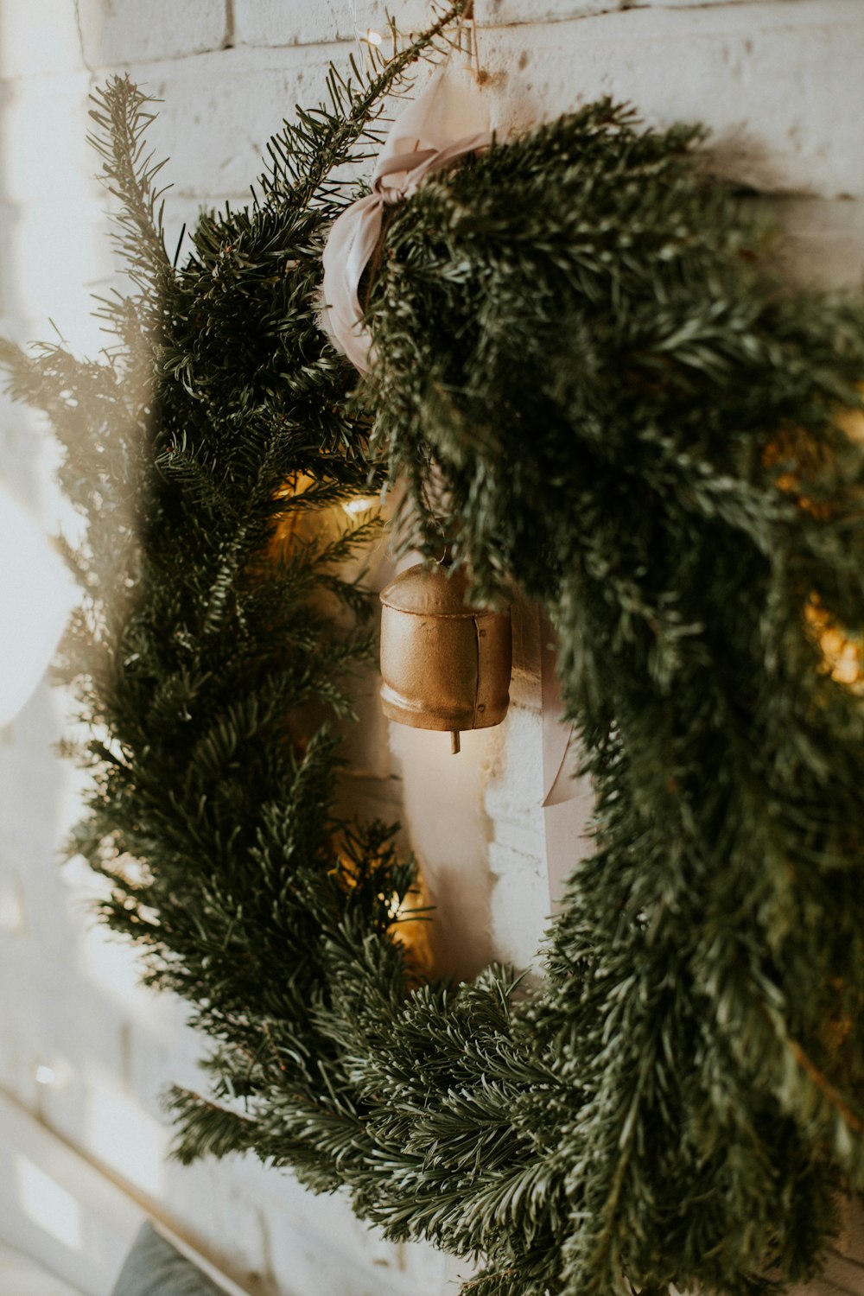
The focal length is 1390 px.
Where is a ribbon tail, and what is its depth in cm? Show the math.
Position in the image: (558, 774)
Opposite edges: (543, 613), (555, 906)
Size in pixels = √((555 - 543)² + (906 - 613)²) = 293 px
Real size ≈ 13.0 cm
Depth = focal length · real size / size in pixels = 1390 · 13.0 / 293 = 61.7 cm
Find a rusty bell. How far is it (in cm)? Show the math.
Position in the image: (441, 653)
Opposite edges: (416, 567), (457, 751)
Size in pixels = √((457 - 416)² + (751 - 567)²) = 189 px
Real size ≈ 8.0 cm
Depth = focal length · real size / size in pixels = 1390 · 8.0 / 189 = 58.8 cm
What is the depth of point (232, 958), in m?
0.675
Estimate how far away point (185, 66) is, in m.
0.709
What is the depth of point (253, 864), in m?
0.690
